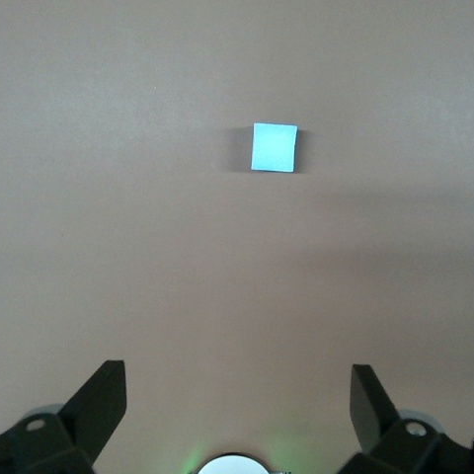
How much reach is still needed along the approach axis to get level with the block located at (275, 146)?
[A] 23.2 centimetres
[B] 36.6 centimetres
B
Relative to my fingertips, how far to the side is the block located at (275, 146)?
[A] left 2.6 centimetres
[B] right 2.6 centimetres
B
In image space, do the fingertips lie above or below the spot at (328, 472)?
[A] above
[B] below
A
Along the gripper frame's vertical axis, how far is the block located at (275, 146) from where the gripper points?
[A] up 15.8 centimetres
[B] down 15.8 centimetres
A
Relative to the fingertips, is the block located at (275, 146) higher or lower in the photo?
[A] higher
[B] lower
A
